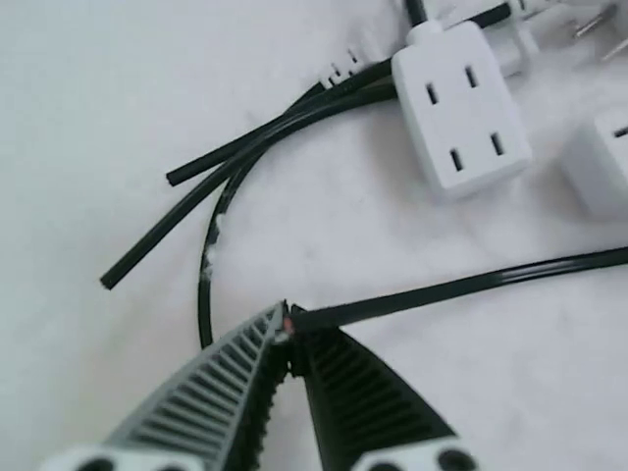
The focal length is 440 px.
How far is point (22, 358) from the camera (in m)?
0.172
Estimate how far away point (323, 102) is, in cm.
15.7
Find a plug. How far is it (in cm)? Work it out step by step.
Location: (463, 123)
Edges: (426, 23), (487, 186)
Size in the image = sqrt((487 - 426)^2 + (186 - 23)^2) = 174 px
Physical size: about 5.8 cm
Distance from the camera = focal length * physical size / size in the image = 440 * 5.8 / 174 = 14.7 cm
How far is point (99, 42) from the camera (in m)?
0.197
